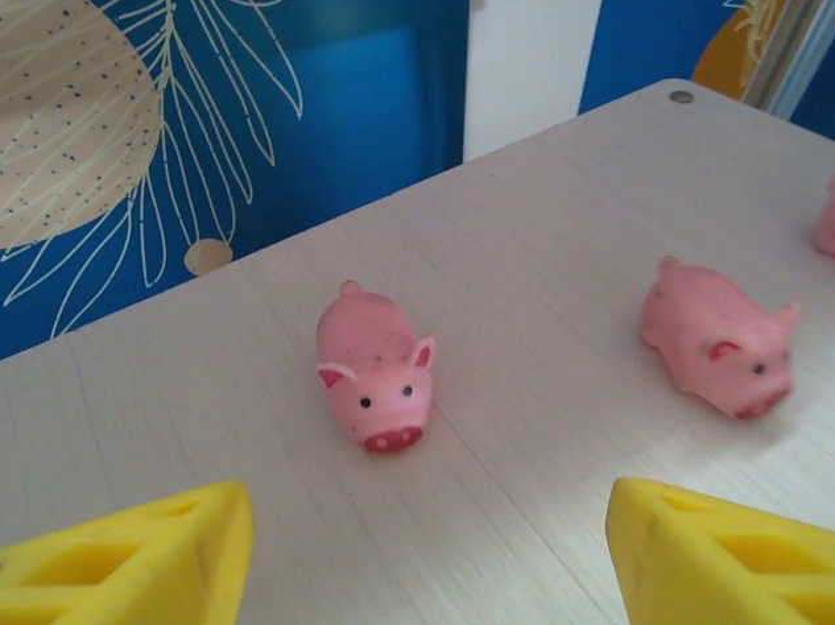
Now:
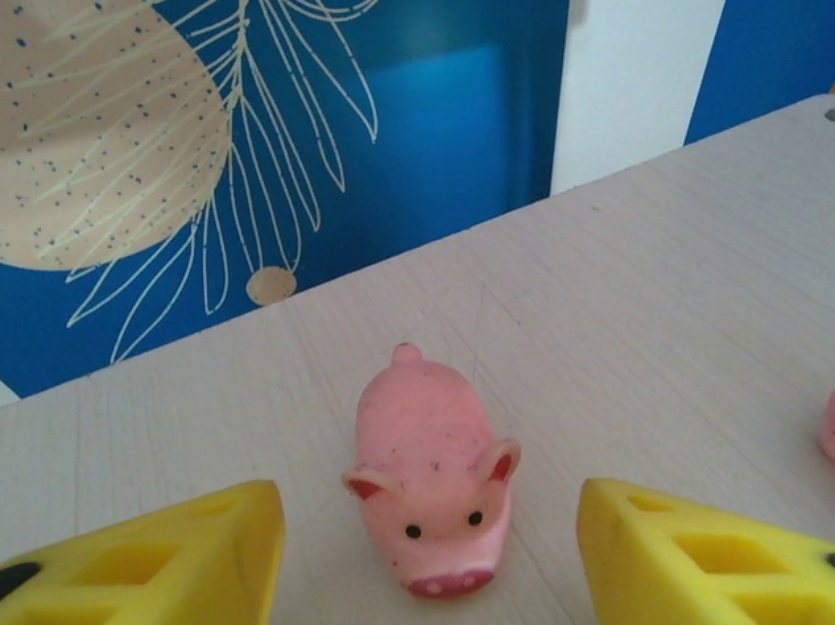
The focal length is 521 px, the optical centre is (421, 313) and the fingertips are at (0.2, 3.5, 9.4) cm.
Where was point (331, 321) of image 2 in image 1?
[283, 272]
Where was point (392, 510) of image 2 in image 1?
[350, 390]
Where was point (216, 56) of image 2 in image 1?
[145, 38]
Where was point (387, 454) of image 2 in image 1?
[343, 353]
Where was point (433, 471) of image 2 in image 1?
[376, 362]
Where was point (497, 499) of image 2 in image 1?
[422, 378]
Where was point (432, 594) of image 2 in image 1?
[380, 448]
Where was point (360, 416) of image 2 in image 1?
[320, 332]
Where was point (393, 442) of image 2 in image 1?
[347, 345]
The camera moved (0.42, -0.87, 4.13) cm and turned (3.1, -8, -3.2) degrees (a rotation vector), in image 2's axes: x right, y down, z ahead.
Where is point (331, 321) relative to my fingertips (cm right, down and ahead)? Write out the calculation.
In image 1: (283, 272)
Lens distortion: small
Corrected for the turn = (283, 272) rotated by (-3.1, 8, 3.2) degrees = (360, 296)
Disparity in x = 360 - 331 = 29 px
Pixels from centre = 360 - 421 = -61 px
Depth = (focal length * move right - pixels from centre * move ahead) / disparity = (521 * 0.42 - (-61) * 4.13) / 29 = (218.82 - (-251.93)) / 29 = 470.75 / 29 = 16.2 cm
Right of the camera = (x - centre x) * depth / focal length = (331 - 421) * 16.2 / 521 = -2.8 cm
Down from the camera = (y - centre y) * depth / focal length = (321 - 313) * 16.2 / 521 = 0.2 cm
Offset = (right, down, depth) - fingertips = (-2.8, 0.2, 16.2) - (0.2, 3.5, 9.4) = (-3.0, -3.3, 6.8) cm
Between the fingers? no
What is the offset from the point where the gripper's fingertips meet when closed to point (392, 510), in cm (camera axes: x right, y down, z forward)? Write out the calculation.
In image 1: (350, 390)
Lens distortion: small
Corrected for the turn = (350, 390) rotated by (-3.1, 8, 3.2) degrees = (418, 416)
Disparity in y = 416 - 510 = -94 px
Pixels from centre = 416 - 313 = 103 px
Depth = (focal length * move down - pixels from centre * move ahead) / disparity = (521 * (-0.87) - 103 * 4.13) / (-94) = (-453.27 - 425.39) / (-94) = -878.66 / (-94) = 9.3 cm
Right of the camera = (x - centre x) * depth / focal length = (392 - 421) * 9.3 / 521 = -0.5 cm
Down from the camera = (y - centre y) * depth / focal length = (510 - 313) * 9.3 / 521 = 3.5 cm
Offset = (right, down, depth) - fingertips = (-0.5, 3.5, 9.3) - (0.2, 3.5, 9.4) = (-0.7, 0.0, -0.1) cm
Between the fingers? yes
